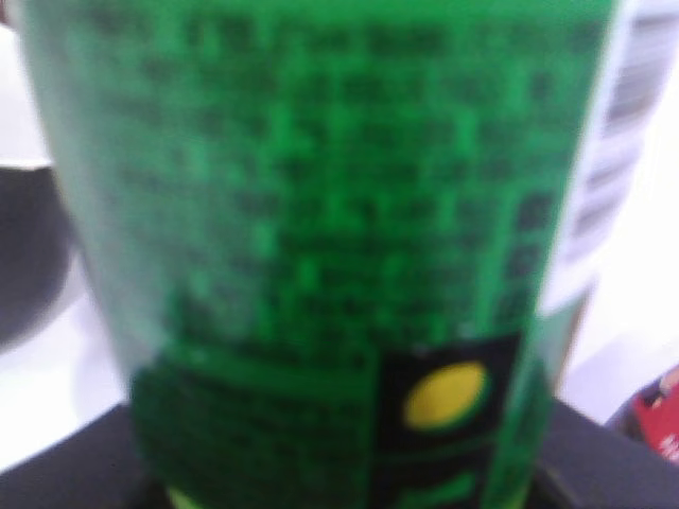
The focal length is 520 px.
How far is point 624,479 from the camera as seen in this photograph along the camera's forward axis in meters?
0.06

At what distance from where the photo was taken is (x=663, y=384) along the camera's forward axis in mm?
176

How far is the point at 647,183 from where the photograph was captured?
0.24 metres

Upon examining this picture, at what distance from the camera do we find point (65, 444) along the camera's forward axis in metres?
0.07

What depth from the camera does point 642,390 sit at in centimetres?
18.2
